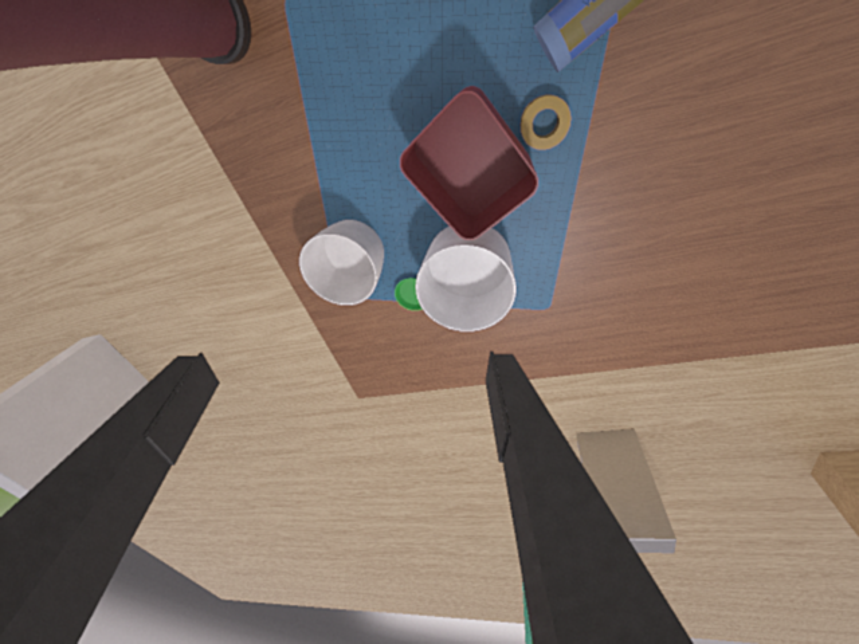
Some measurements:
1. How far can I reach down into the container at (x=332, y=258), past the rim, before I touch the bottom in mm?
73
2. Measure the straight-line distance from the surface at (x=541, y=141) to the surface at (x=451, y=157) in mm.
117
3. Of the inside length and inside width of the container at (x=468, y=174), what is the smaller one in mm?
111
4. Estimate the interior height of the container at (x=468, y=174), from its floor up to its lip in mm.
88
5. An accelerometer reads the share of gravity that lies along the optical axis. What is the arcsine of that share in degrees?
53
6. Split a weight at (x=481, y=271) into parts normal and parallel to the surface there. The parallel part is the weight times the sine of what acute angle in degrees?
0
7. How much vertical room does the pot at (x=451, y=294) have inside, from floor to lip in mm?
90
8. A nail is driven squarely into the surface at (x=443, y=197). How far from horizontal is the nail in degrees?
1
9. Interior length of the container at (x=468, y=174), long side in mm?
132
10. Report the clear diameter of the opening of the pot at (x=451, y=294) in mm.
135
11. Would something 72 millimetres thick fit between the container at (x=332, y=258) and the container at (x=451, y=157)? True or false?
true
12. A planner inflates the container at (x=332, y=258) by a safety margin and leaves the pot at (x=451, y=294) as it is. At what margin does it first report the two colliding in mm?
62
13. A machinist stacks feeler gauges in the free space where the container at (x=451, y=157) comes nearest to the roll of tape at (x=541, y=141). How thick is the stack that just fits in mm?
7
